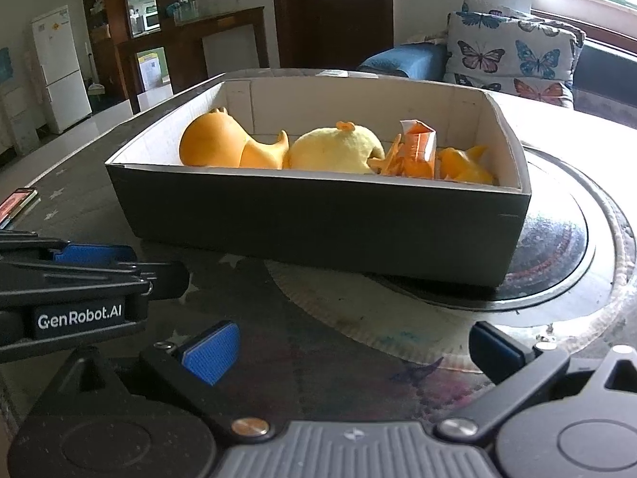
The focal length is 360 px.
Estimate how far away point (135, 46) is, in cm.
188.6
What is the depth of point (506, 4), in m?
1.462
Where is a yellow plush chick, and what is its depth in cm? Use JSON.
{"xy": [335, 149], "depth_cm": 24.7}
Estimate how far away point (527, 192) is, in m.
0.170
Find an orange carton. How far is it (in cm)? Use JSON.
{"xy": [419, 146], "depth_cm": 24.3}
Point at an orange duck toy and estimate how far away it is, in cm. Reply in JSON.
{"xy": [216, 144], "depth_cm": 20.1}
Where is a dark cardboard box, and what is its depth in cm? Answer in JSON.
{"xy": [316, 223], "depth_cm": 20.0}
